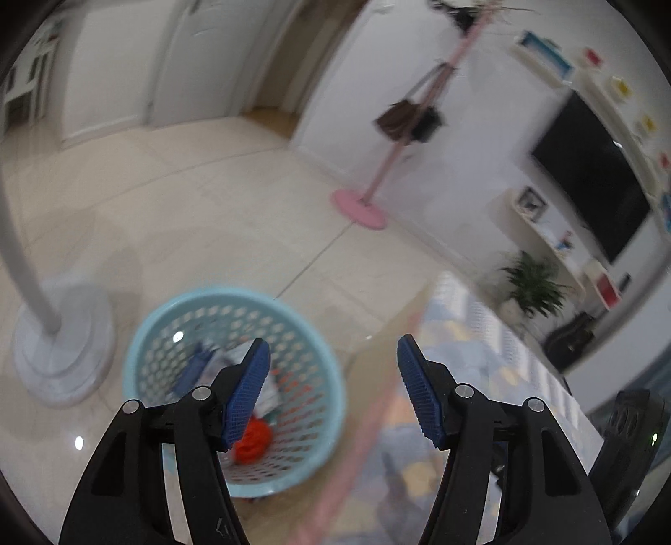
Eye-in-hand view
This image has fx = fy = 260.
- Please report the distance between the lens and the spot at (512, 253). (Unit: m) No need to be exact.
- 1.43 metres from the camera.
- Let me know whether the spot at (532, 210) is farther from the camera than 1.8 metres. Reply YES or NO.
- NO
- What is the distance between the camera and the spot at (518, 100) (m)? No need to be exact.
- Maybe 0.95 metres.
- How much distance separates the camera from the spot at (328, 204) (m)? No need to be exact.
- 1.37 metres from the camera.
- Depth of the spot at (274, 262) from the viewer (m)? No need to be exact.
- Depth: 0.90 metres.
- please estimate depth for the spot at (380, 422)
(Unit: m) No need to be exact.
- 0.24 metres or so.
